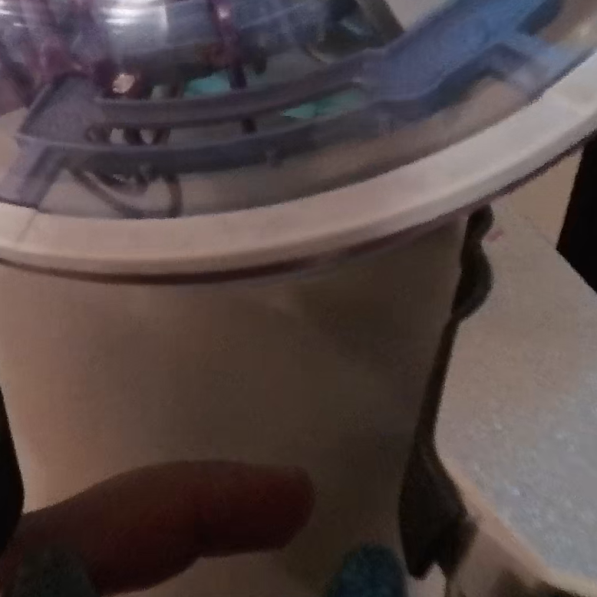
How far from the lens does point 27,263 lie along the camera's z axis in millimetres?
75

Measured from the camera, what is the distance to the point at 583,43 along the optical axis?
0.076 meters

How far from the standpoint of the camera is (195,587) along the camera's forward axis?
154 mm

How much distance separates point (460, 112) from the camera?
0.241ft

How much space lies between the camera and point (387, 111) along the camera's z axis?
0.072 meters

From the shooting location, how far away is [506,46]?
7.2 centimetres

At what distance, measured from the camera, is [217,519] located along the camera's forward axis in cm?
12.7

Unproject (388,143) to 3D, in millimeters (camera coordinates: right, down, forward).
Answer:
(10, -19, 73)

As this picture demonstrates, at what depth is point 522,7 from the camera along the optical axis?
2.81 inches

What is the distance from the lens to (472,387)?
85mm
